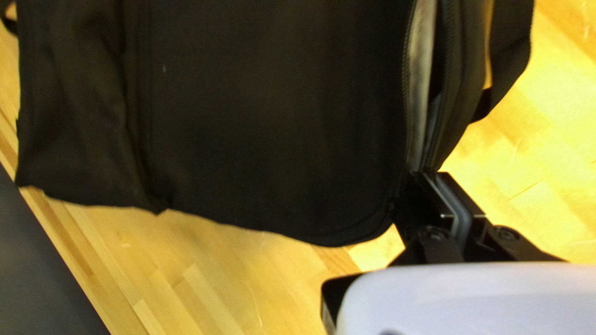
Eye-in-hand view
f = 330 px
Of the spot at pixel (410, 316) and the spot at pixel (305, 277), the more remote from the camera is the spot at pixel (305, 277).
Of the spot at pixel (232, 300) and the spot at pixel (579, 32), the more remote from the camera is the spot at pixel (232, 300).
Of the spot at pixel (287, 256) and the spot at pixel (573, 125), the more remote from the camera is the spot at pixel (287, 256).
The spot at pixel (543, 135) appears at a camera distance of 245 mm.
The distance of the spot at pixel (305, 277) from the spot at pixel (287, 256) is about 28 mm.
